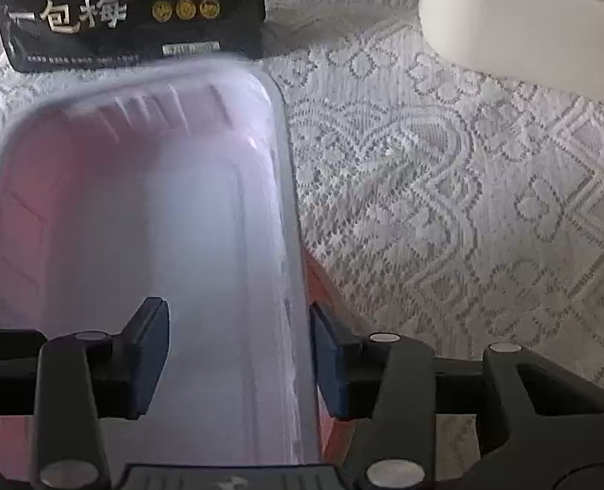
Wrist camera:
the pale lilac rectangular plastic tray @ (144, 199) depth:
191 millimeters
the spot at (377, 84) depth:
426 millimeters
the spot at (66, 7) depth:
386 millimeters
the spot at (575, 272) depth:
339 millimeters
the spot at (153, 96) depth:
183 millimeters
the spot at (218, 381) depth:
161 millimeters
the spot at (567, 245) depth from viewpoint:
349 millimeters
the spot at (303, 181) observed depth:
381 millimeters
